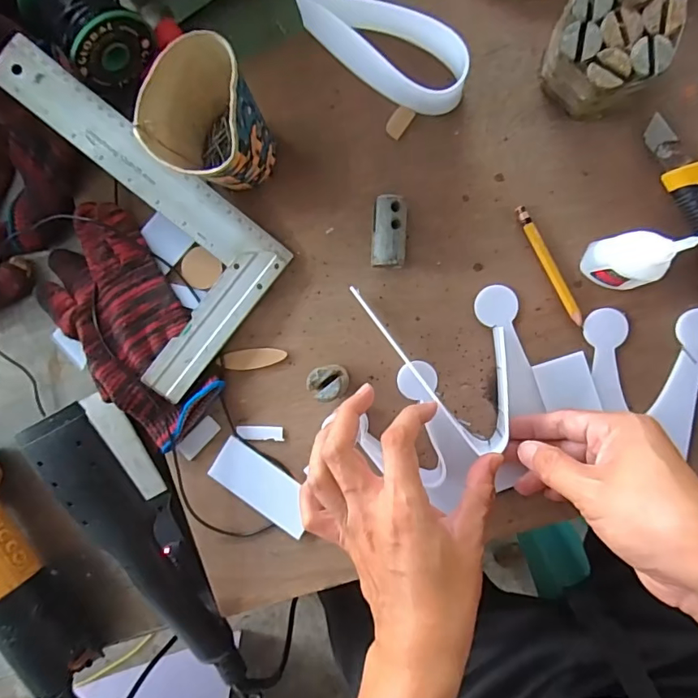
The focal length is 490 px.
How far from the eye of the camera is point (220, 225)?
38.0 centimetres

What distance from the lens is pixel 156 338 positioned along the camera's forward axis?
400 millimetres

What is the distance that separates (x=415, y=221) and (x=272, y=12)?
0.21m

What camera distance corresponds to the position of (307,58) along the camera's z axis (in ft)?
1.26

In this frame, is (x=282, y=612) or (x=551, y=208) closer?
(x=551, y=208)

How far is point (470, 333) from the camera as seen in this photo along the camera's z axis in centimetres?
37.6

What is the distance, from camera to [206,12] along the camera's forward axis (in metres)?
0.40

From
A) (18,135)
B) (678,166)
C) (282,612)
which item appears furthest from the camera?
(282,612)

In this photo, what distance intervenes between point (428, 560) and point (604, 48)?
0.33m

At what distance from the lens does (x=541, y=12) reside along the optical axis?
1.167ft

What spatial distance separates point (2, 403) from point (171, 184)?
0.27m

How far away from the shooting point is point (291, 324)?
0.39 meters

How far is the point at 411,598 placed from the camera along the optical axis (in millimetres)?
287

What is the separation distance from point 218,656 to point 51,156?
0.42 meters

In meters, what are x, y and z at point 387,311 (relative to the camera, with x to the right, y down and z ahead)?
(0.030, -0.030, 0.384)

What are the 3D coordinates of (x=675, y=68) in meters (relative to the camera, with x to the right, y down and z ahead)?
(0.229, -0.197, 0.344)

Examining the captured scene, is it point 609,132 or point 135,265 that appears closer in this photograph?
point 609,132

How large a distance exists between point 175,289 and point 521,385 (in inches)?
11.16

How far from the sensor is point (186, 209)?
1.239ft

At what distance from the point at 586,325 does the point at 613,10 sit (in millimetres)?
203

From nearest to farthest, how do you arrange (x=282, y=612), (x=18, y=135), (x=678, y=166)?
(x=678, y=166) → (x=18, y=135) → (x=282, y=612)

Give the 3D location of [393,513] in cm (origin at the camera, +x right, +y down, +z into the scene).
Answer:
(2.6, 9.8, 29.1)

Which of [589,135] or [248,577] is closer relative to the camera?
[589,135]
